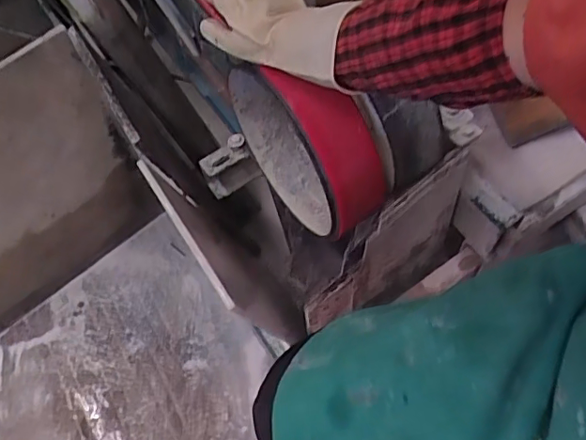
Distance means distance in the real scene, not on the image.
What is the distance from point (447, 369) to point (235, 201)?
0.80 m

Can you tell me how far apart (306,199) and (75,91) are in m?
0.52

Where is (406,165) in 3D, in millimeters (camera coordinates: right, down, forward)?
(150, -72, 701)

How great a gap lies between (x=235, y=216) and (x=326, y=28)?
74.2cm

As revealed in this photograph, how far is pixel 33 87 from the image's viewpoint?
94.7 cm

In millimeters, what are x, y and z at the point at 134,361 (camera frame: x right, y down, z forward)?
(-372, 332, 1244)

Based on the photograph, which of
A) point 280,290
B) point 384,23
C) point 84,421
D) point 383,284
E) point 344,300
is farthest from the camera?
point 280,290

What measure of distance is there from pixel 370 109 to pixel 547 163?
1.560ft

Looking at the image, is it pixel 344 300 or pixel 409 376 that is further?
pixel 344 300

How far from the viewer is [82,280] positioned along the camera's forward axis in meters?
1.35

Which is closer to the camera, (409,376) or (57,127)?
(409,376)

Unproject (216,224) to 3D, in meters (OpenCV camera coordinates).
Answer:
(-0.172, 0.009, 1.186)

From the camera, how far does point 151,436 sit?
115.3cm

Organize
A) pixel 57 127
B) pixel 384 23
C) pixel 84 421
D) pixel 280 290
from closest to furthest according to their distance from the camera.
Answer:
pixel 384 23 < pixel 57 127 < pixel 84 421 < pixel 280 290

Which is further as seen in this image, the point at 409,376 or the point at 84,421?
the point at 84,421

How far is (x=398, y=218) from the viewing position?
2.365 feet

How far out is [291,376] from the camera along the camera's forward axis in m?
0.50

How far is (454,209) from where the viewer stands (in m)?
0.87

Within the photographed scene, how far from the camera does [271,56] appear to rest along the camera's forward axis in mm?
595

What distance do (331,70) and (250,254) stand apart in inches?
32.26

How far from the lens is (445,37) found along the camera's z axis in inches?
15.05

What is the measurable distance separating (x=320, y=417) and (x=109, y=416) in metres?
0.87

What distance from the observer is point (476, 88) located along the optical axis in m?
0.39
